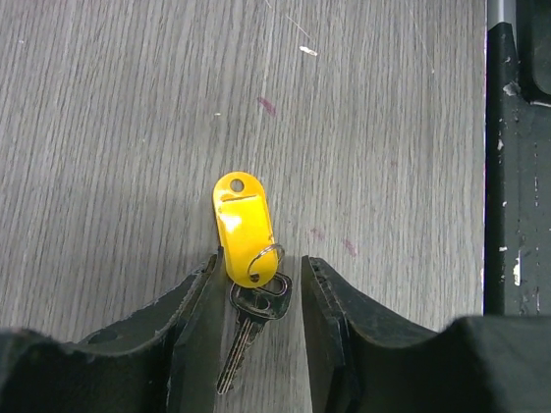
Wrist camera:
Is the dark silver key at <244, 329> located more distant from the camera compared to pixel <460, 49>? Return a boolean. false
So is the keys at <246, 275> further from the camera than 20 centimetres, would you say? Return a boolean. false
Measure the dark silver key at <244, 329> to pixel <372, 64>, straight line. 13.7 centimetres
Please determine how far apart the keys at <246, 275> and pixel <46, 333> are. 7.7 centimetres
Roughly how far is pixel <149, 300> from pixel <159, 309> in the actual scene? 6.6 centimetres
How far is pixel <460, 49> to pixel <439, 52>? 1.3 centimetres
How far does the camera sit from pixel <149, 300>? 15.0 centimetres
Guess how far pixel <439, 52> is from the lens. 19.7 centimetres
